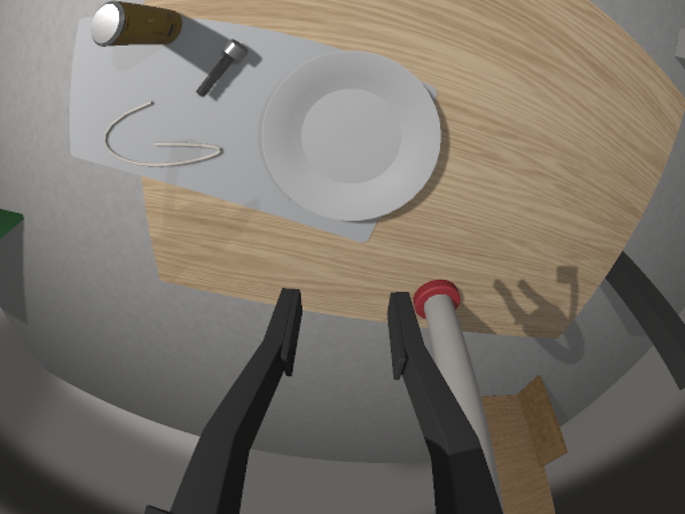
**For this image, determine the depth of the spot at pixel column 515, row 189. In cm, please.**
Estimated at 41.0cm.

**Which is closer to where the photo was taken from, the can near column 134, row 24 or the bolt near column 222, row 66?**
It's the can.

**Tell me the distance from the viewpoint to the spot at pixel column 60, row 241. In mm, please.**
It's roughly 1472mm from the lens.

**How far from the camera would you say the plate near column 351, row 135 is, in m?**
It's about 0.374m away.

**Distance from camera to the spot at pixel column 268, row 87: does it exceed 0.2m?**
yes

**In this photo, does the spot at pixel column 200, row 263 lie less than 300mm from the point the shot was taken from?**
no

